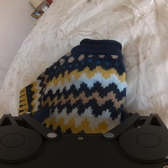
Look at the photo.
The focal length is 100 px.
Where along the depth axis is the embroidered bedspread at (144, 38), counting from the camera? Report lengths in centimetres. The camera is separated from the embroidered bedspread at (144, 38) by 12.6 centimetres.
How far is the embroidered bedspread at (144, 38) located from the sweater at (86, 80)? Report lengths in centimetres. The direct distance between the embroidered bedspread at (144, 38) and the sweater at (86, 80) works out to 12.2 centimetres.
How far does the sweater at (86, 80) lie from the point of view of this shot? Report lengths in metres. The distance from the camera to the sweater at (86, 80) is 0.125 metres.
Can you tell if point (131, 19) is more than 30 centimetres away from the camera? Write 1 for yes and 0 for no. 0
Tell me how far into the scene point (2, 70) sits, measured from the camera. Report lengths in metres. In camera coordinates, point (2, 70) has a depth of 0.939 metres.
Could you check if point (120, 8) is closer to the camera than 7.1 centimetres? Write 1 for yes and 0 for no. 0
